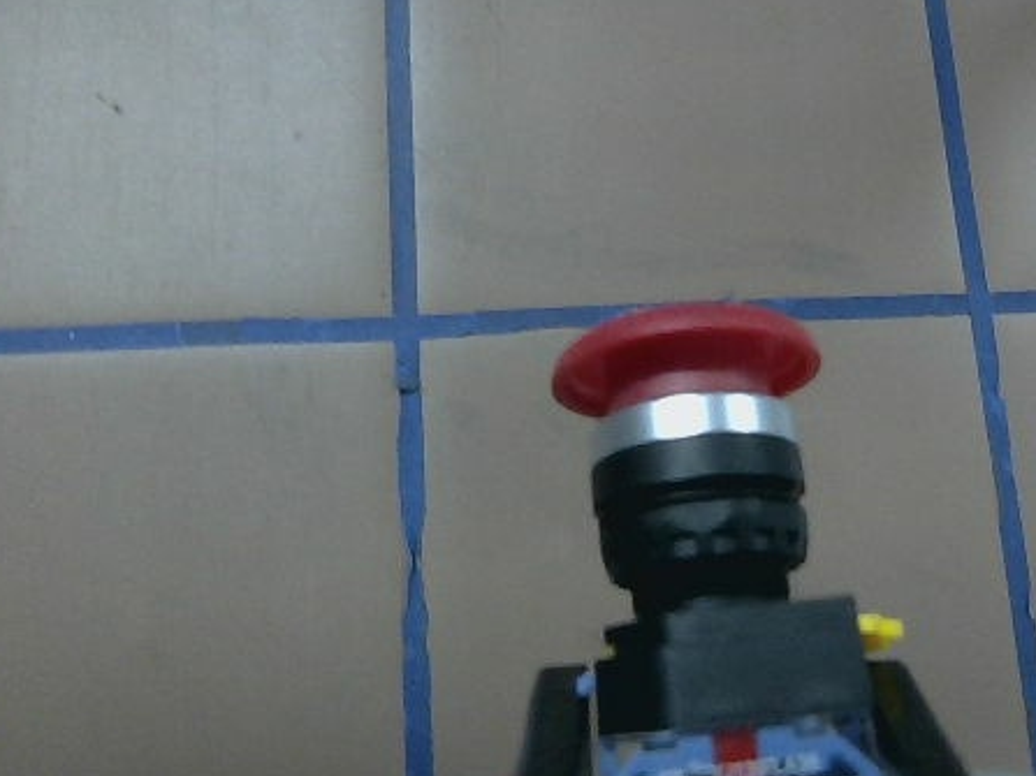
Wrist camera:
Before I pick it up, is the red cap wider than 2.5 cm?
(A) Yes
(B) No

B

longest dimension the red cap
(A) 11 cm
(B) 6 cm
(C) 4 cm

C

Along the viewing direction, how far away is the red cap?
(A) 9 cm
(B) 3 cm
(C) 5 cm
(D) 16 cm

D

